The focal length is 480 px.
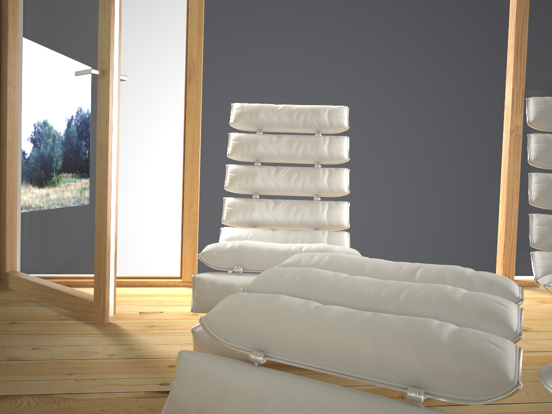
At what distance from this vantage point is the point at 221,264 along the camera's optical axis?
1590mm

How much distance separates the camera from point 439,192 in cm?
280

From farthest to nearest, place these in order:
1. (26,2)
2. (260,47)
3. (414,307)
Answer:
(260,47) > (26,2) > (414,307)

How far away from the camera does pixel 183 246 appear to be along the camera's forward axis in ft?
8.50

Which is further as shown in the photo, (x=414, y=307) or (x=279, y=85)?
(x=279, y=85)

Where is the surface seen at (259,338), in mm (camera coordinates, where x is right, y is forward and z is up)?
(-31, 878, -269)

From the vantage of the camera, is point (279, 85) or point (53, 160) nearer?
point (53, 160)

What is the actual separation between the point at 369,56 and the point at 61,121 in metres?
1.66

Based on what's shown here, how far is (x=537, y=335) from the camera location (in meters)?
1.97

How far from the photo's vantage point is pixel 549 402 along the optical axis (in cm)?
138

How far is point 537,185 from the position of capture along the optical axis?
68.8 inches

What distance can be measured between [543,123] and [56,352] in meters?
1.96

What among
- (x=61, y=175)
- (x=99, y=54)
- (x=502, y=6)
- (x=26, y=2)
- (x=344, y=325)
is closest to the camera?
(x=344, y=325)

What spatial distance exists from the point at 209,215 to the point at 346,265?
1566 mm

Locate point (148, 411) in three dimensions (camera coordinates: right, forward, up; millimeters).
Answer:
(-334, 1253, -574)

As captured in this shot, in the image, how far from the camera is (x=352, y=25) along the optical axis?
2683 mm

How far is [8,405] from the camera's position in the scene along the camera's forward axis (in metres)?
1.26

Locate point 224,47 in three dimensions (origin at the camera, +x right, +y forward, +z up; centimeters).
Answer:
(-28, 259, 79)

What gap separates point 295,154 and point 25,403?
140cm

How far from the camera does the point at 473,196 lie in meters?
2.83

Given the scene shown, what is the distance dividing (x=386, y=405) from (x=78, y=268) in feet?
5.46

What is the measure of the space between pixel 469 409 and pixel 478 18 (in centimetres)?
227
